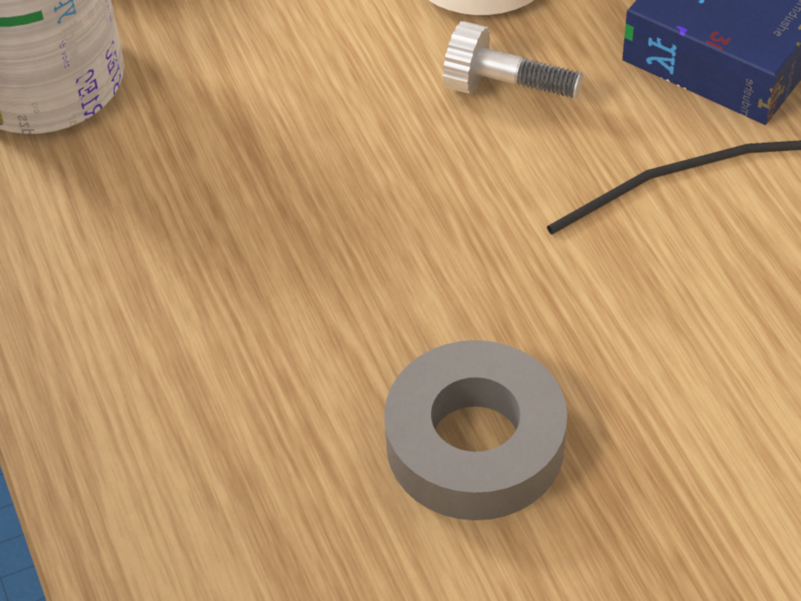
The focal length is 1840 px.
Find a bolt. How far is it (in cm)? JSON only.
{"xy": [500, 66], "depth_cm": 76.4}
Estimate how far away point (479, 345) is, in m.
0.677
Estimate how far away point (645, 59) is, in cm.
77.9
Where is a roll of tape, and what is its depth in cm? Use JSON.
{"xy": [475, 473], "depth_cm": 64.4}
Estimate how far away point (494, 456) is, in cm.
64.8
